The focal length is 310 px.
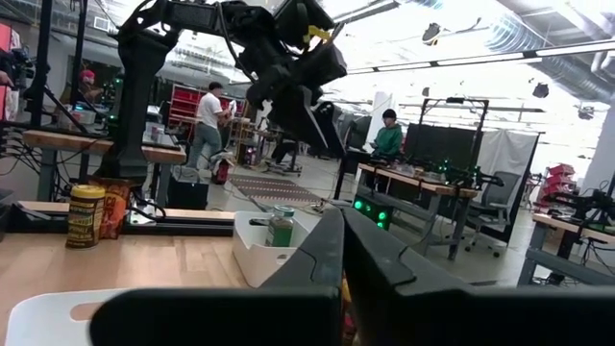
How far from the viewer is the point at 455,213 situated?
3638mm

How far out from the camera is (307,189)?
5.432m

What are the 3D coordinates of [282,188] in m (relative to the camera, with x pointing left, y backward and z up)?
(0.389, -5.167, -0.293)

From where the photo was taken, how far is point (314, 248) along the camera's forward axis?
0.244ft

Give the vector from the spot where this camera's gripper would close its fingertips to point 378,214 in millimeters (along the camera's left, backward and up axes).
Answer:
(-815, -3489, -485)

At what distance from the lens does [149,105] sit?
661 millimetres

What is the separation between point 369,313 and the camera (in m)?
0.075

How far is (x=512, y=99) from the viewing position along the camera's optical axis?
4.849 meters

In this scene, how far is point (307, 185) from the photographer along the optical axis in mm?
5699

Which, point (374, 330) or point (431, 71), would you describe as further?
point (431, 71)

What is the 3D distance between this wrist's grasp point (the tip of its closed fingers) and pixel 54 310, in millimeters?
341

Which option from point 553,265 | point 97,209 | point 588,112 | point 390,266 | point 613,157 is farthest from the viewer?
point 588,112

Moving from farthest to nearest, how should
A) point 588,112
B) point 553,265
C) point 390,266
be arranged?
1. point 588,112
2. point 553,265
3. point 390,266

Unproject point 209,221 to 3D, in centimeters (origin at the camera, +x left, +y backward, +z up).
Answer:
(24.3, -77.8, -12.6)

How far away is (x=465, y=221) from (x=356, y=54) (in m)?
3.293

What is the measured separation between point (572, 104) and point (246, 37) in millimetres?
5802

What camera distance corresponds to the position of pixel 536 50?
3.880 metres

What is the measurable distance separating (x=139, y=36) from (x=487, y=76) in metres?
5.560

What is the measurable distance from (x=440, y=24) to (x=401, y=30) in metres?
0.615

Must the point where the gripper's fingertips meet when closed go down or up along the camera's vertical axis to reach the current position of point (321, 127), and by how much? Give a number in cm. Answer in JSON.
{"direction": "up", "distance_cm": 8.2}

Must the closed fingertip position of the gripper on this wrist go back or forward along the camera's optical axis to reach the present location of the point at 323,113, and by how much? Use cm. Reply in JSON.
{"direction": "forward", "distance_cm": 34.8}

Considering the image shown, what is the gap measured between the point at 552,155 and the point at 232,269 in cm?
566.7

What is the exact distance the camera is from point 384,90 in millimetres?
5441

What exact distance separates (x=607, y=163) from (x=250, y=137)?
5291 millimetres

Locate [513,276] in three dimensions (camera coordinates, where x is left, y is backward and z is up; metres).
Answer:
(-2.294, -3.423, -1.166)

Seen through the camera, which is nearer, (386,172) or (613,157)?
(386,172)

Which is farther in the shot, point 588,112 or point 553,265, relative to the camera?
point 588,112
